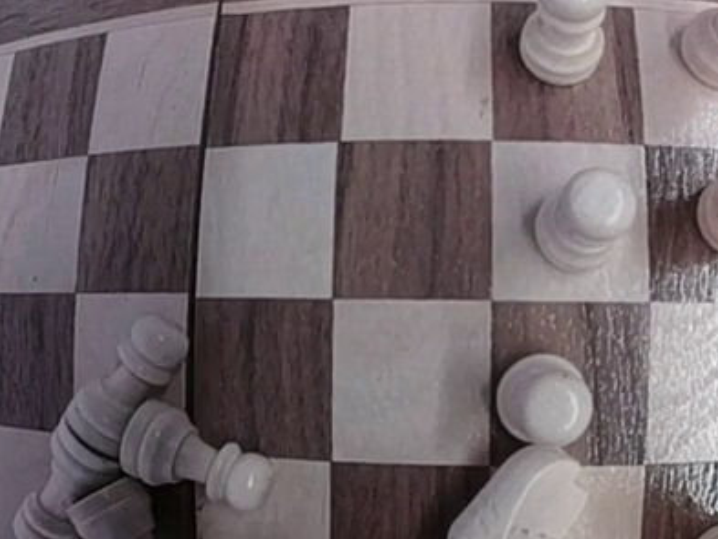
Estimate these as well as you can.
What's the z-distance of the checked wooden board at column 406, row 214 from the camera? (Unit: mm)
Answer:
About 121 millimetres.
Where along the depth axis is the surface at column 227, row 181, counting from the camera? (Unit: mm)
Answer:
About 128 millimetres.
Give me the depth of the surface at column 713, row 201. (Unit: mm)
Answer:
About 103 millimetres.
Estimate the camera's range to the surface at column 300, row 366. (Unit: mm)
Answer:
About 121 millimetres.
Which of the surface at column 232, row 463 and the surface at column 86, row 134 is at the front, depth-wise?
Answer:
The surface at column 232, row 463.
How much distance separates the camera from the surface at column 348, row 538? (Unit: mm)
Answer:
About 115 millimetres.
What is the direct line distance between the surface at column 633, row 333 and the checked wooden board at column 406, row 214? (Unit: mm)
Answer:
About 48 millimetres.
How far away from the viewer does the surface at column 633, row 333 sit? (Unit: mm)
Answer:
About 111 millimetres.
